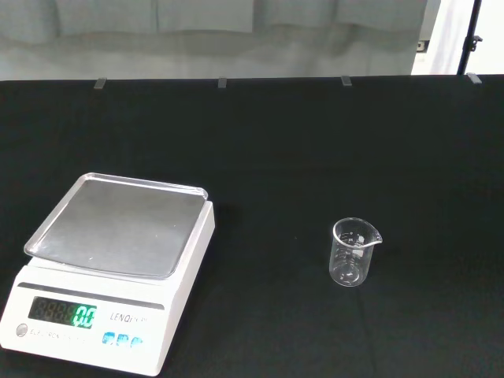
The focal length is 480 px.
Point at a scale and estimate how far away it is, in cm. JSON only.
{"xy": [111, 272], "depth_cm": 55.2}
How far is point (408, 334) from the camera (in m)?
0.572
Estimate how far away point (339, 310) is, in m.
0.595
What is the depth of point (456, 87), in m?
1.039
